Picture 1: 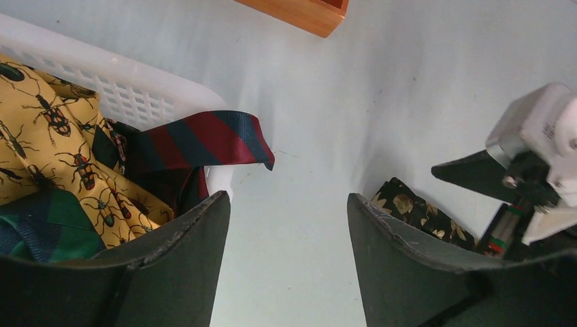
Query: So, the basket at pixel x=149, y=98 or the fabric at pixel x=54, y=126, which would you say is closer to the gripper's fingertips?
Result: The basket
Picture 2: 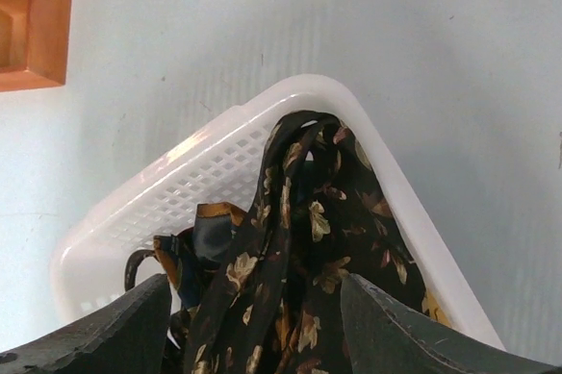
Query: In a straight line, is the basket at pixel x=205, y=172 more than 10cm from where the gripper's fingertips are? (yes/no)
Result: Yes
